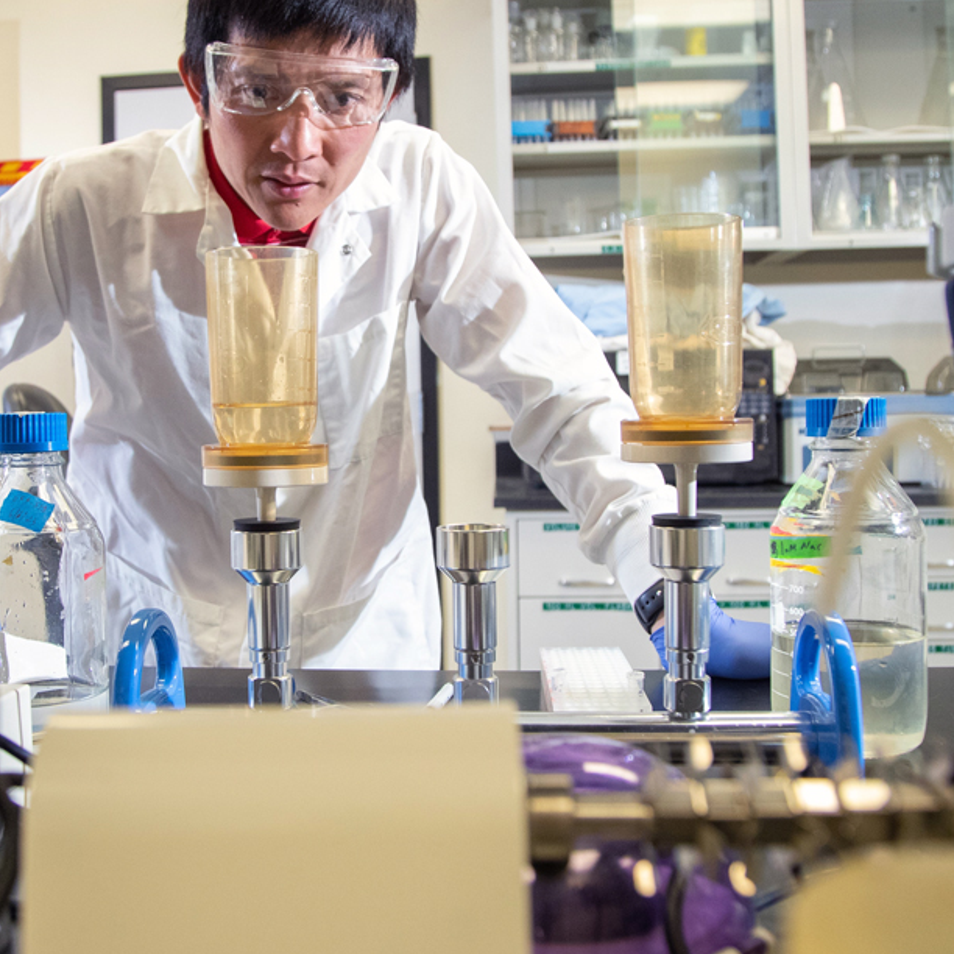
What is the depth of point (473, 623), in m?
0.722
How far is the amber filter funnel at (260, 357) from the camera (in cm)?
70.1
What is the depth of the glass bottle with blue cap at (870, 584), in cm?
84.4
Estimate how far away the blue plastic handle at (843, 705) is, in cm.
57.4
